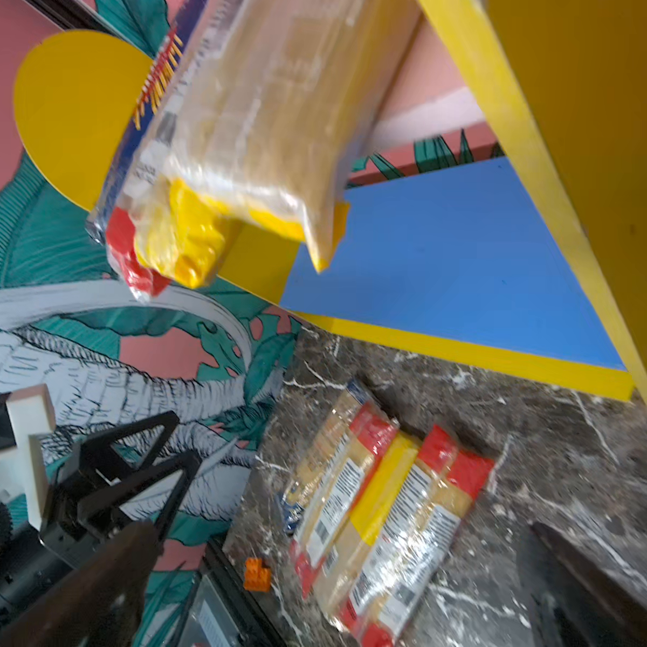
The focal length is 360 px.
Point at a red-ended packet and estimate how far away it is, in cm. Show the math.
Position in the image: (372, 429)
Edges: (295, 571), (382, 412)
Apparent size = √((382 − 295)² + (571 − 412)²) = 181 px
Physical size ≈ 28.0 cm
Depth = focal length × physical size / apparent size = 360 × 28.0 / 181 = 55.7 cm
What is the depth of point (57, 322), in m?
0.571
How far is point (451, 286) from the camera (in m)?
0.403
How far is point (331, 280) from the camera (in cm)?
55.4
